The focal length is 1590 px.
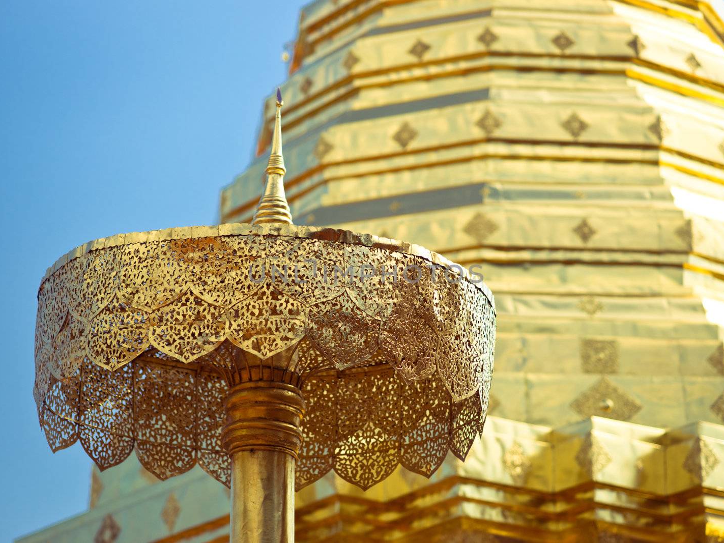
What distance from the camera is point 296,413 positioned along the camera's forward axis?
705cm

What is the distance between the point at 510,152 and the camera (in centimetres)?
1378

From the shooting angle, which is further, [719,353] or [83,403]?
[719,353]

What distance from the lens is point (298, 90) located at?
609 inches

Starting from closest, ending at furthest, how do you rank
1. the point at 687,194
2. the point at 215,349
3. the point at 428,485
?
the point at 215,349, the point at 428,485, the point at 687,194

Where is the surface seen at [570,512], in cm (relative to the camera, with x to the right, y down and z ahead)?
(142, 164, 1084)

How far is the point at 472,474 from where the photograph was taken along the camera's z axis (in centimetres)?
1064

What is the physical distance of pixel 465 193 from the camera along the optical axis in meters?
13.4

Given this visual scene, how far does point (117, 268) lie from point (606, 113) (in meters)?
8.05

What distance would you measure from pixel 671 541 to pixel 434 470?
3359mm

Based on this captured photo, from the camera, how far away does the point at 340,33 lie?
53.2 feet

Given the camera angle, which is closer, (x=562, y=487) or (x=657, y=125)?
(x=562, y=487)

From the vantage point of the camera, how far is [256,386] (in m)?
7.02

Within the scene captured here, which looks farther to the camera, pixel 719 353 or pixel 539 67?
pixel 539 67

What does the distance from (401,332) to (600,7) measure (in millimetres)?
8948

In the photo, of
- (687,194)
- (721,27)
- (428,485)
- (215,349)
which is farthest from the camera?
(721,27)

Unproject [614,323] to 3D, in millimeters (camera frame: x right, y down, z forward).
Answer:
(1952, 404, 12271)

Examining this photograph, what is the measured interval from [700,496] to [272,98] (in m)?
7.11

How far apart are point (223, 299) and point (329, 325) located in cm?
47

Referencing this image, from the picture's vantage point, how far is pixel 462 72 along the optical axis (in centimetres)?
1458

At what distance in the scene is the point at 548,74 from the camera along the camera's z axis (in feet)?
47.6

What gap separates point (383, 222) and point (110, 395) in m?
5.94

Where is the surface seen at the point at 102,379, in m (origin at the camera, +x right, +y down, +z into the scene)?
(-1.26, 0.52, 7.70)
